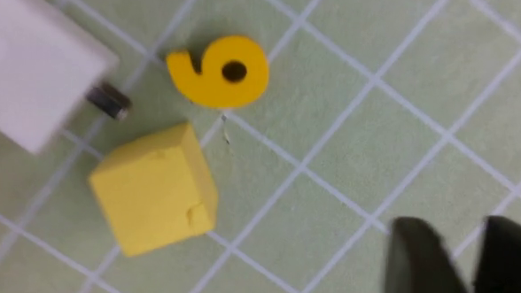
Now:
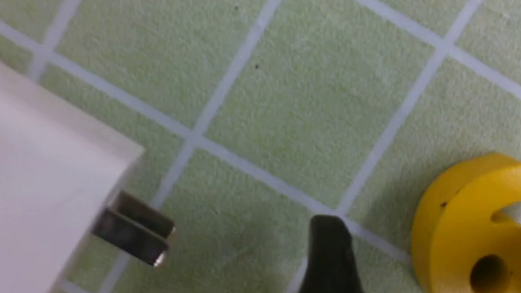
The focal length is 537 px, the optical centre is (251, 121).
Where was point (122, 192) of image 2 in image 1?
[103, 79]
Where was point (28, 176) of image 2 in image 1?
[56, 62]
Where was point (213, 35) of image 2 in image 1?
out of view
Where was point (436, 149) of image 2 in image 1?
[286, 80]
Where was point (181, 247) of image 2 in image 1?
[135, 118]
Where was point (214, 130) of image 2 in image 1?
[161, 53]
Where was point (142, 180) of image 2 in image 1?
[116, 76]
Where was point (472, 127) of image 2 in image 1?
[308, 71]
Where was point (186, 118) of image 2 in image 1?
[145, 44]
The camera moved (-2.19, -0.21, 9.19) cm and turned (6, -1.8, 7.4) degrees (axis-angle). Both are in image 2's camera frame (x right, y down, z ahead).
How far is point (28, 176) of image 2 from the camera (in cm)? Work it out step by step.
Same point in image 1: (56, 62)
Lens distortion: small
With the camera's turn undone = (56, 62) rotated by (-6, 1.8, -7.4) degrees = (73, 143)
Parallax in x = 73 - 28 = 45 px
Pixels from centre = 73 - 251 = -178 px
Depth = (focal length × move right - pixels from centre × move ahead) / parallax = (537 × (-2.19) - (-178) × 9.19) / 45 = (-1176.03 - (-1635.82)) / 45 = 459.79 / 45 = 10.2 cm
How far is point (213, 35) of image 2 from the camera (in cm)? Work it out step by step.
Same point in image 1: out of view, so can't triangulate
Estimated depth ≈ 11.9 cm
